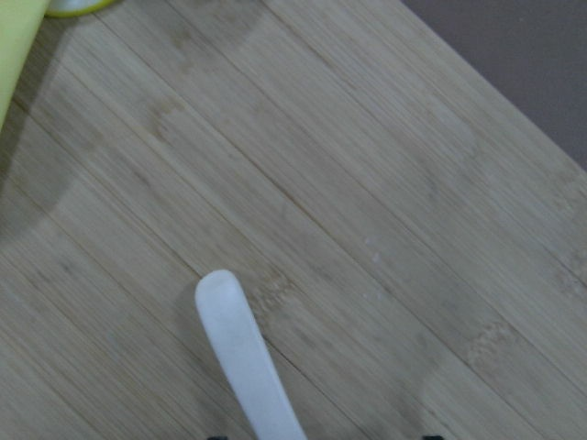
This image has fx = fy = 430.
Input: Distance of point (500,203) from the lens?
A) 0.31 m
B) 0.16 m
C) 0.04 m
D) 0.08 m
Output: B) 0.16 m
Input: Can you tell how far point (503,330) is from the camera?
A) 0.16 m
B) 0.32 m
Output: A) 0.16 m
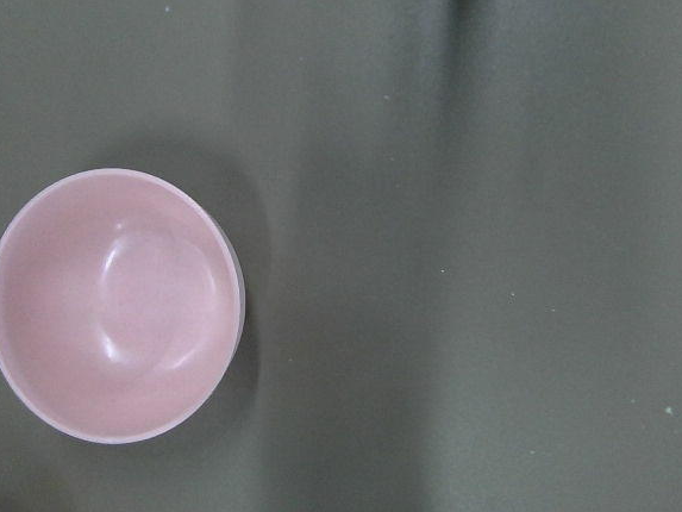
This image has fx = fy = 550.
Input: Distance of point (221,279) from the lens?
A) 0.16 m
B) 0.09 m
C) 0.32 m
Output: C) 0.32 m
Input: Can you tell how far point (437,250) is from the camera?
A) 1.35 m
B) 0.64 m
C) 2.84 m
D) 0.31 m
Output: D) 0.31 m
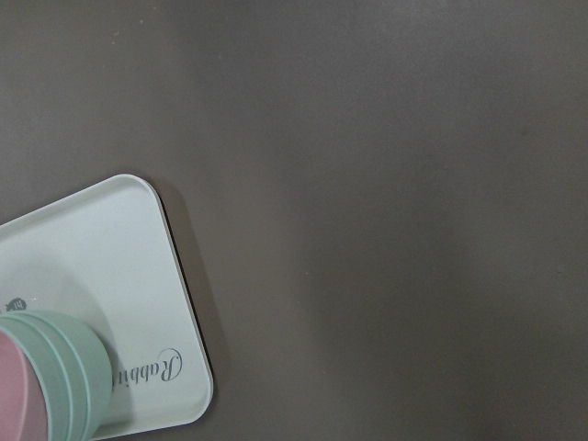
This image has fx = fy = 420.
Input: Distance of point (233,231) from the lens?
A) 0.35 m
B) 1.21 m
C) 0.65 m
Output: A) 0.35 m
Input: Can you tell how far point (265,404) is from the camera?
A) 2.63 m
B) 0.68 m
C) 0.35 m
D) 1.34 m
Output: C) 0.35 m
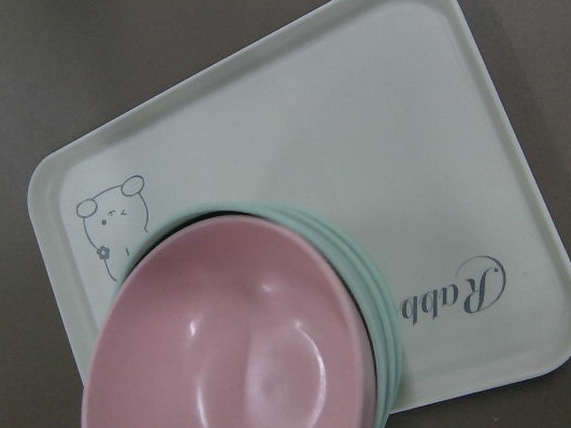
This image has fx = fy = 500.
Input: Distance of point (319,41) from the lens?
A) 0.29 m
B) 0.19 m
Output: A) 0.29 m
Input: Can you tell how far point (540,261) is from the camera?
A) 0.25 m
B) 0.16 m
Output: A) 0.25 m
